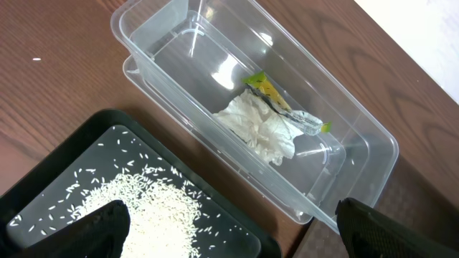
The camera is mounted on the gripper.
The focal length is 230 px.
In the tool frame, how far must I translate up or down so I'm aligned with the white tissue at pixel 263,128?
down by 5.7 cm
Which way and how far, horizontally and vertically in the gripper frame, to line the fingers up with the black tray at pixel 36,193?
left by 21.1 cm / down by 10.1 cm
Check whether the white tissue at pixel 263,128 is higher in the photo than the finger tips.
yes
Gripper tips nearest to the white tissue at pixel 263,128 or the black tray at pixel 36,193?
white tissue
